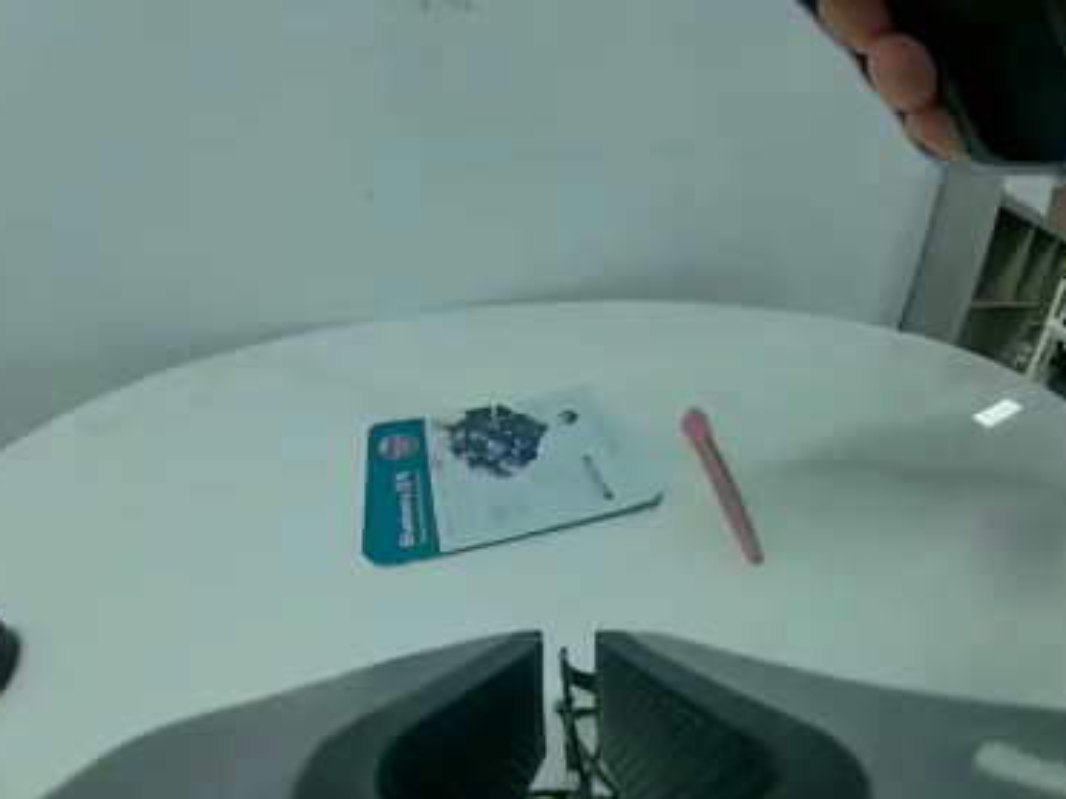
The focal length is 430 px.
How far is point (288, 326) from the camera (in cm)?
40.6
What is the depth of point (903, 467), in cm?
25.3
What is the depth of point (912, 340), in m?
0.466
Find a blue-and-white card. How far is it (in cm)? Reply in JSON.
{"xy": [495, 472], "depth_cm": 23.3}
